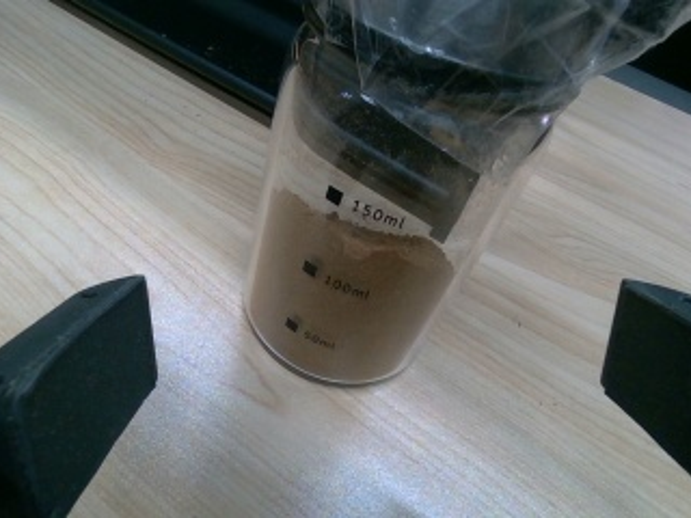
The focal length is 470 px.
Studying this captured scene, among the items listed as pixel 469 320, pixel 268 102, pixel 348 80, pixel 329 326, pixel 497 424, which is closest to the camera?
pixel 348 80

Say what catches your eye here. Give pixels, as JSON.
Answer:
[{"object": "glass", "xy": [376, 324]}]

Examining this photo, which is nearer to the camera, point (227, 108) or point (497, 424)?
point (497, 424)

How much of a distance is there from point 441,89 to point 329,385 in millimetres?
75

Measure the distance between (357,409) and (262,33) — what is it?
0.587ft

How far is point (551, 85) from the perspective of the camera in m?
0.06

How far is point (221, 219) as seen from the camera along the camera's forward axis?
0.14 metres

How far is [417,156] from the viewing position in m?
0.07

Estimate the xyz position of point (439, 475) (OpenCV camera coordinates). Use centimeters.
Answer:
(2.1, 4.8, 10.4)

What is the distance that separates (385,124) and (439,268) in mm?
32

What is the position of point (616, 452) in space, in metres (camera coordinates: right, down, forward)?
(0.069, 0.049, 0.121)

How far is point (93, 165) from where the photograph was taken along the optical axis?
14.4 centimetres

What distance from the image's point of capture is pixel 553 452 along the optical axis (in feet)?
0.38

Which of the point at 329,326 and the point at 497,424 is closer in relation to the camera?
the point at 329,326

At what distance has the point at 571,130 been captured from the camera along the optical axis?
256mm

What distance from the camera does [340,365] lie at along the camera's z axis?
106 millimetres

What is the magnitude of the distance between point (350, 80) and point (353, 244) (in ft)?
0.09

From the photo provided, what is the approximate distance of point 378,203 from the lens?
0.07 m
